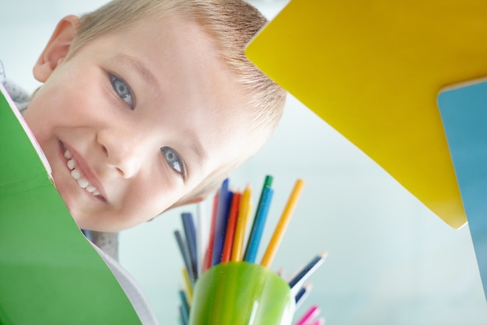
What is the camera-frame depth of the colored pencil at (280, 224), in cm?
59.6
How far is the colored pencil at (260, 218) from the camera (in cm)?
58.5
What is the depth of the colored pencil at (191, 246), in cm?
60.9
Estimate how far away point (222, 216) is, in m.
0.58
